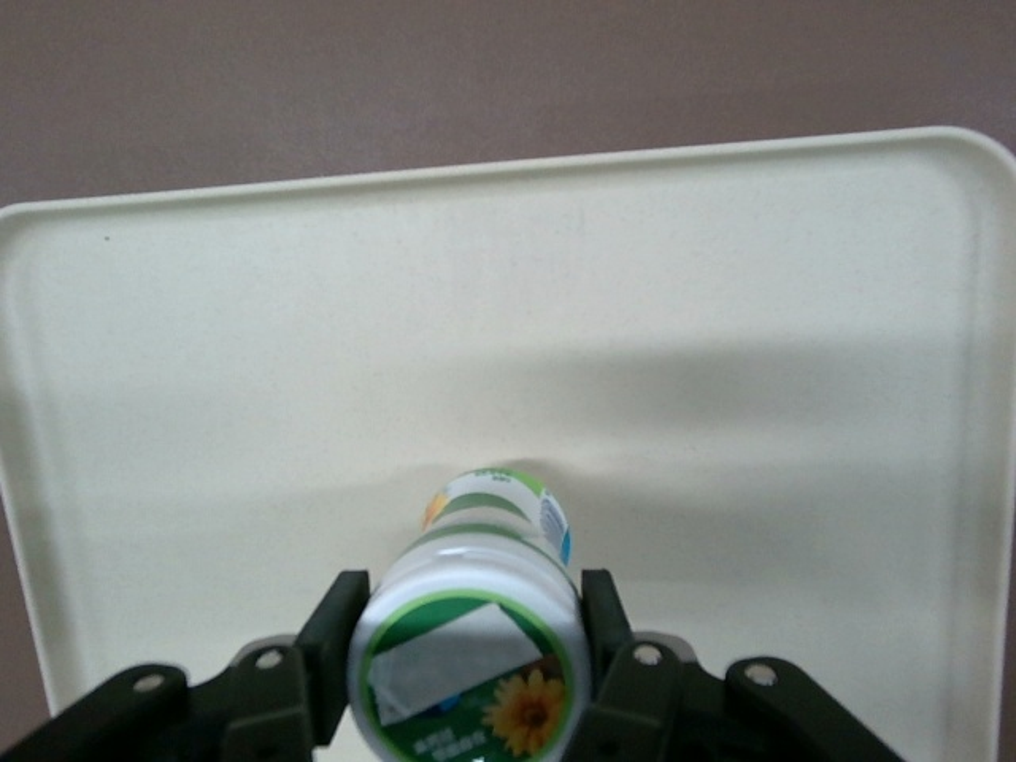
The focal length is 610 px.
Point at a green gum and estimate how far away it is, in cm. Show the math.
Position in the image: (472, 611)
Edges: (362, 615), (580, 615)
Apparent span = 580 - 362 = 218 px
Actual span ≈ 4.5 cm
Distance = focal length × actual span / apparent span = 610 × 4.5 / 218 = 12.6 cm
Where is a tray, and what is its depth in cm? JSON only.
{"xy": [764, 316], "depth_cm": 22.4}
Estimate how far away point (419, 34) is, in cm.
21.7
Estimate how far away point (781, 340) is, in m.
0.224
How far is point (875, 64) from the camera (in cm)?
20.8
